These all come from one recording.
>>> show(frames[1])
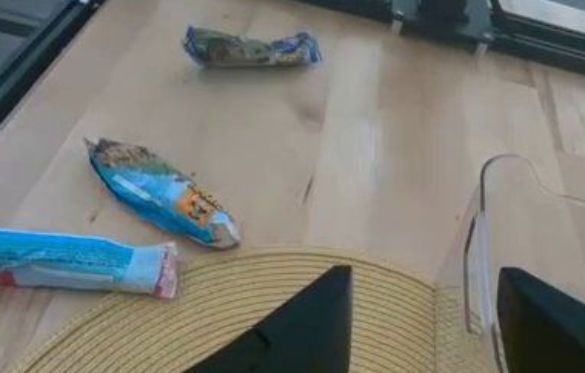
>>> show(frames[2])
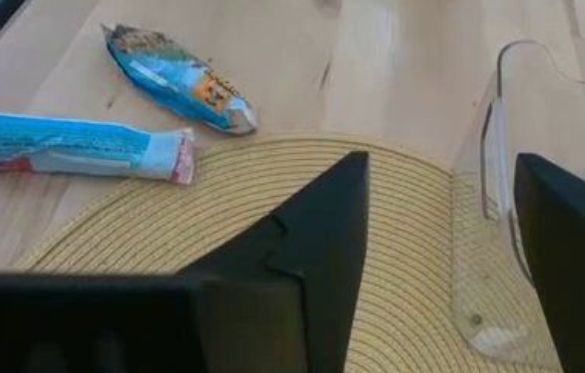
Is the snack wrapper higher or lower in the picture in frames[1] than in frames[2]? lower
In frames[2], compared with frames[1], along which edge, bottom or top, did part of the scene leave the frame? top
